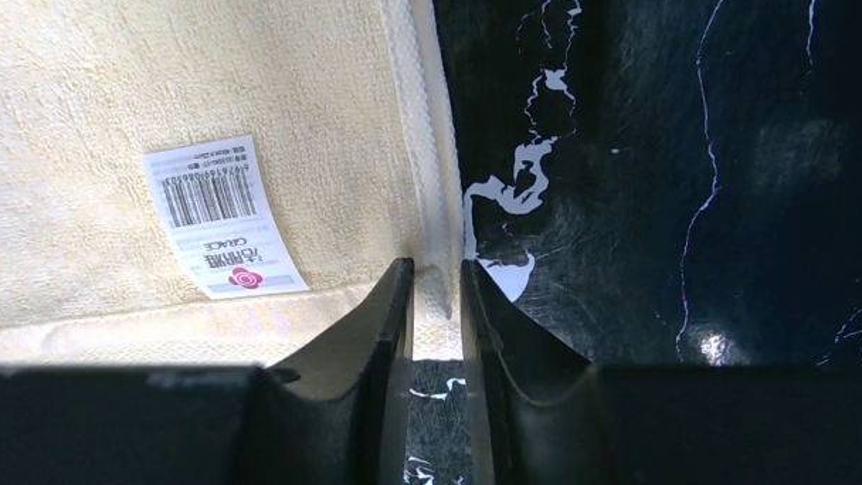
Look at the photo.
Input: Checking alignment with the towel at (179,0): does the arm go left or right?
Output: left
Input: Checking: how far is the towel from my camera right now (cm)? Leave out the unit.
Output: 11.2
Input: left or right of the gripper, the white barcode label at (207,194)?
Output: left
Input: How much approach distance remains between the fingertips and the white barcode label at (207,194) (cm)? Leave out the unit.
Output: 0.5
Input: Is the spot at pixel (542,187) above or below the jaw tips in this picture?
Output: above
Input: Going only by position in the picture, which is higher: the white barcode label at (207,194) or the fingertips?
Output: the white barcode label at (207,194)
